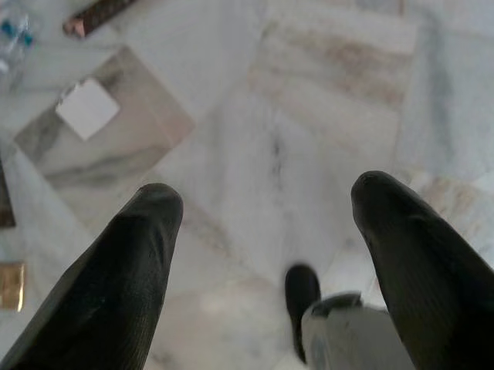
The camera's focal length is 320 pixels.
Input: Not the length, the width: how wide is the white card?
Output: Approximately 0.106 metres.
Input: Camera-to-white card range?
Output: That's 0.667 metres.
